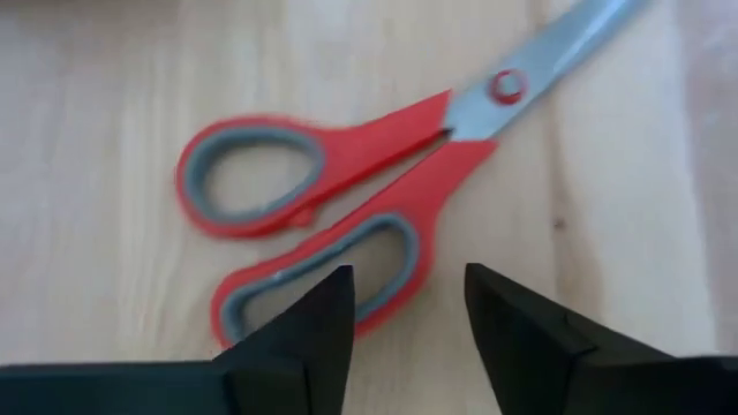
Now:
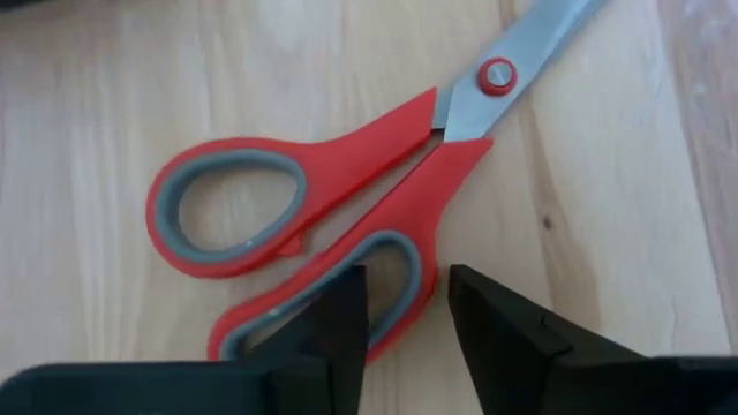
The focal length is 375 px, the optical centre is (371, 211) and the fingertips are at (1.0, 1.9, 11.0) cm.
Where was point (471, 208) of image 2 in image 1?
[477, 202]
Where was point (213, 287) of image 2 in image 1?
[227, 246]
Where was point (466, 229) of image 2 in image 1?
[471, 222]
